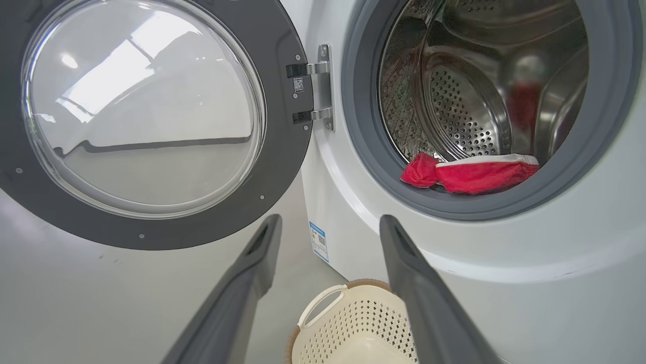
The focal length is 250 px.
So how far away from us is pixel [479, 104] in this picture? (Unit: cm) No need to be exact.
Roughly 57 centimetres.
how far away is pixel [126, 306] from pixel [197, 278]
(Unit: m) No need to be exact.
Roughly 0.18 metres.
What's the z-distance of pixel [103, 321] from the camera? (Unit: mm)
Roughly 583 millimetres.
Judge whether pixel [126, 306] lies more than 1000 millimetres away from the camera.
No.
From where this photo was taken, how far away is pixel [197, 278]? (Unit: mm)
Roughly 693 millimetres.
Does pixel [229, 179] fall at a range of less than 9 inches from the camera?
No.
